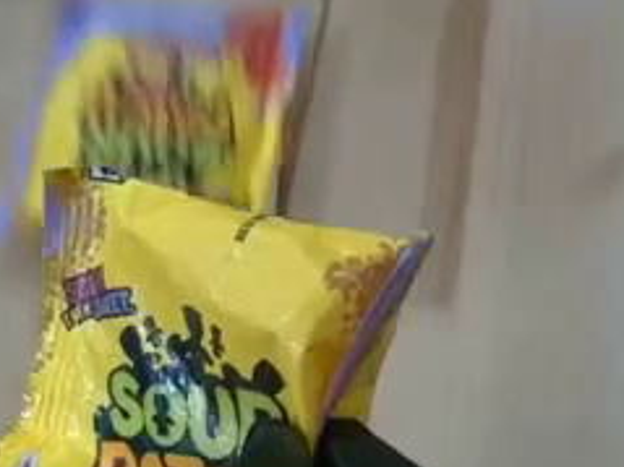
### please estimate depth for the spot at (118, 61)
About 222 millimetres.

### Where along the depth axis is the spot at (56, 32), counting from the camera?
254 millimetres from the camera.

### How far does the spot at (257, 144) sit from the spot at (56, 32)?
Best guess: 83 millimetres.

### Please tell me the depth of the spot at (586, 348) as seen from the camera.
The spot at (586, 348) sits about 192 millimetres away.

